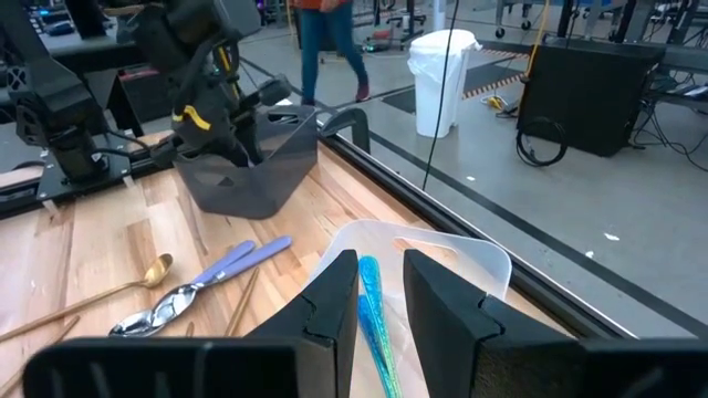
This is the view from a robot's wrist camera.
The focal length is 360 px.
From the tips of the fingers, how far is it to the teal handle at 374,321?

About 19.4 cm.

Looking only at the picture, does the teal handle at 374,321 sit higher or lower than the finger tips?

Lower.

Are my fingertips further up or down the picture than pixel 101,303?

Up.

